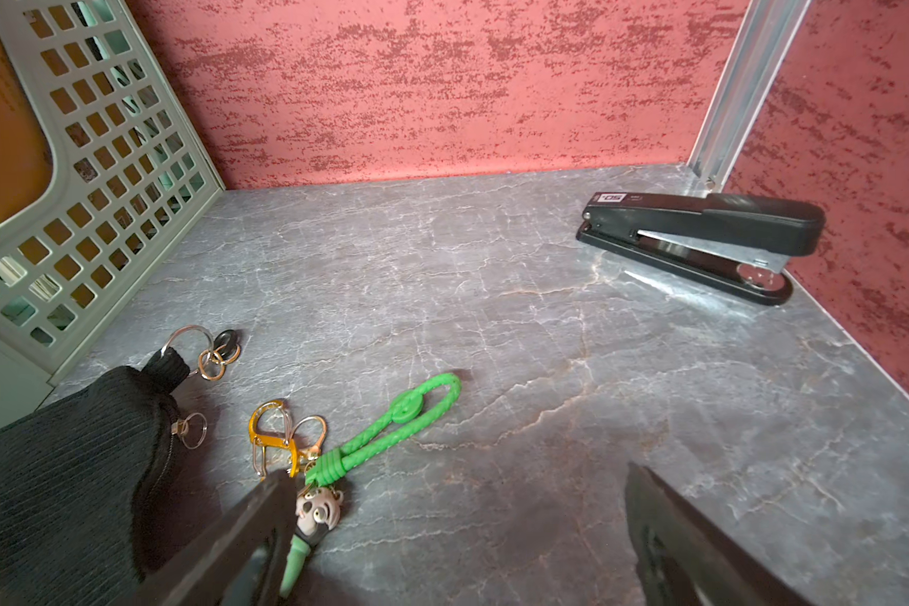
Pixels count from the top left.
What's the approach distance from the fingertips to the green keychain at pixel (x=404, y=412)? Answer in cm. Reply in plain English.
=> Still 8.8 cm.
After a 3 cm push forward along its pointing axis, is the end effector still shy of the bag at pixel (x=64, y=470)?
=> Yes.
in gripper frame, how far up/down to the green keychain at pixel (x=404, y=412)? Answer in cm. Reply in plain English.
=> Move the gripper 6.1 cm down.
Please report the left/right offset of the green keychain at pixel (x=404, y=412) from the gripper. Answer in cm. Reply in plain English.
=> Around 3.0 cm left.
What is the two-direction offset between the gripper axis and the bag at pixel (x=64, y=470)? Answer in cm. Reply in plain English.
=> It's 18.8 cm left and 5.8 cm down.
